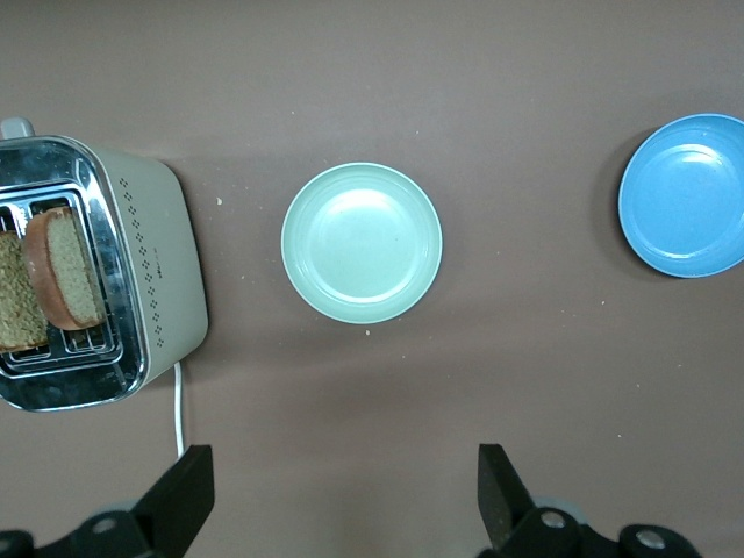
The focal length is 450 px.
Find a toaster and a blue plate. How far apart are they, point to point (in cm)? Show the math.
Toaster: pixel (124, 198), depth ≈ 41.9 cm
Blue plate: pixel (682, 180), depth ≈ 56.1 cm
Gap across the image ≈ 62.3 cm
Depth gap = 56.1 - 41.9 = 14.2 cm
Total distance = sqrt(gap across the image^2 + depth gap^2) = sqrt(62.3^2 + 14.2^2) = 63.9 cm
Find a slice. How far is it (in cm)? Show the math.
Pixel: (58, 262)
Opposite edges: (42, 213), (79, 329)
Apparent size = sqrt((79 - 42)^2 + (329 - 213)^2) = 122 px
Physical size ≈ 10.1 cm
Distance from the camera = focal length * physical size / apparent size = 450 * 10.1 / 122 = 37.3 cm
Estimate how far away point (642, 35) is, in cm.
54.4
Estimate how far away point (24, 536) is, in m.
0.099
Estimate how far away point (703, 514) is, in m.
0.638
